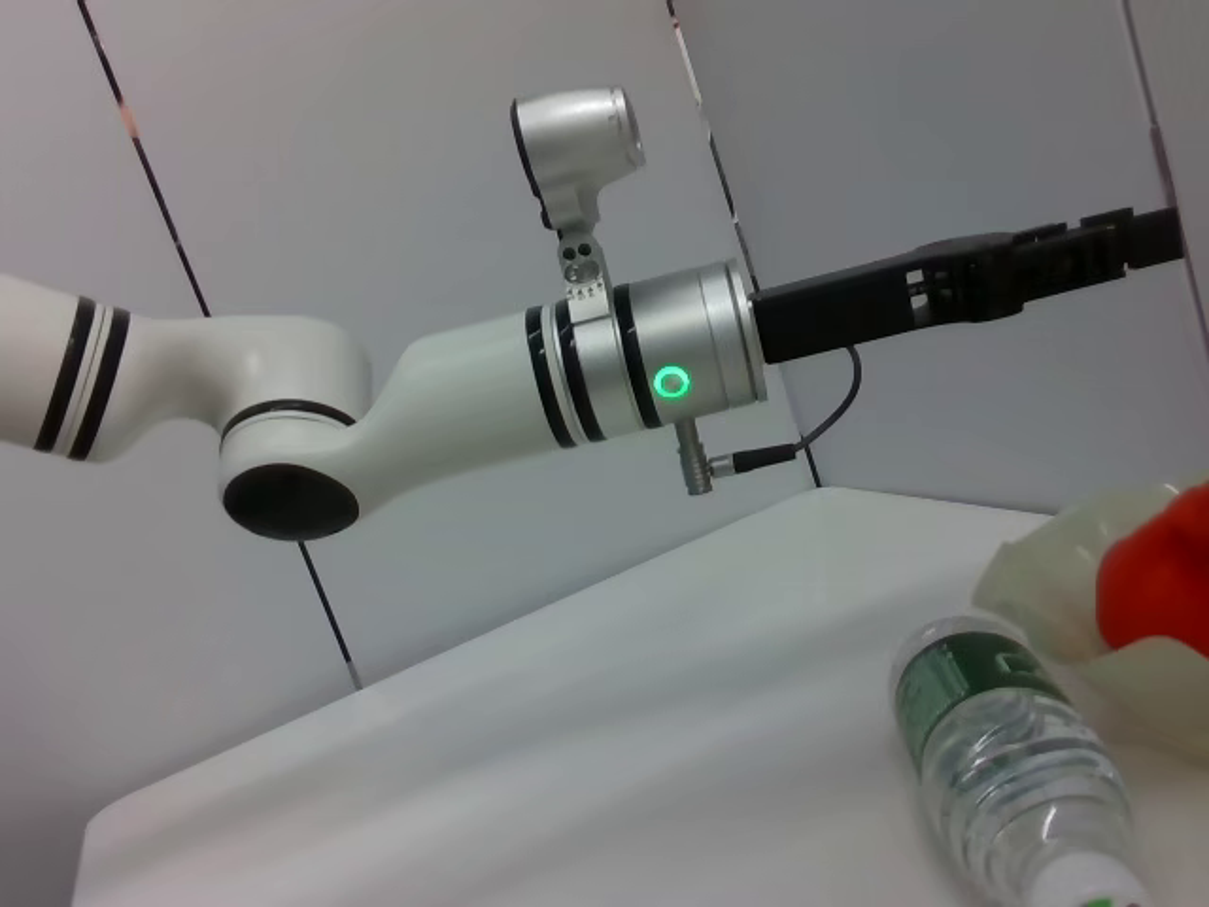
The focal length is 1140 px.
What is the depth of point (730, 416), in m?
0.916
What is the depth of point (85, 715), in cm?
74.9
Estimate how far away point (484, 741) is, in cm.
64.9
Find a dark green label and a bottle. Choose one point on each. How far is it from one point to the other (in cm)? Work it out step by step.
Dark green label: pixel (964, 666), depth ≈ 40.9 cm
Bottle: pixel (1026, 807), depth ≈ 34.0 cm
Gap across the image ≈ 2.9 cm
Depth gap = 40.9 - 34.0 = 6.9 cm
Straight-line distance = sqrt(gap across the image^2 + depth gap^2) = sqrt(2.9^2 + 6.9^2) = 7.5 cm
